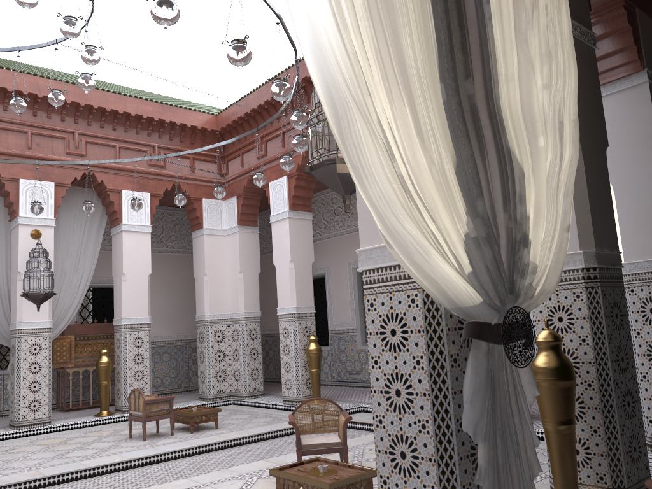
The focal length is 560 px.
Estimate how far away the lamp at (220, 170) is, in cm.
353.8
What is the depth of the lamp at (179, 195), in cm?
366.4
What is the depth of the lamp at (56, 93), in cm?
288.6
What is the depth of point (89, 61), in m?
2.688
